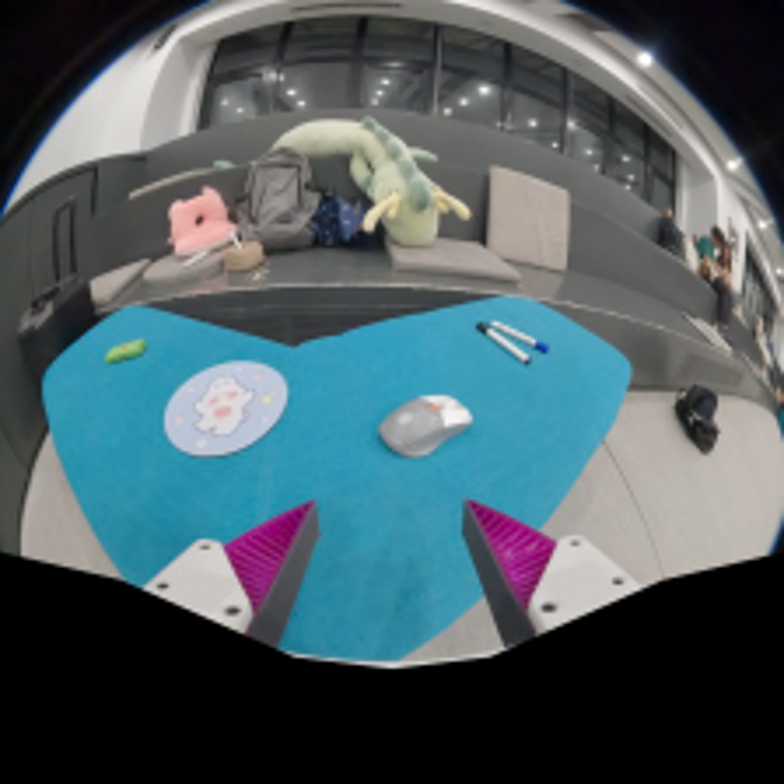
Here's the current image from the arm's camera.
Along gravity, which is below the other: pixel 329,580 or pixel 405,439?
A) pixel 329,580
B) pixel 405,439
A
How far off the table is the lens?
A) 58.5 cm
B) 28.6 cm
B
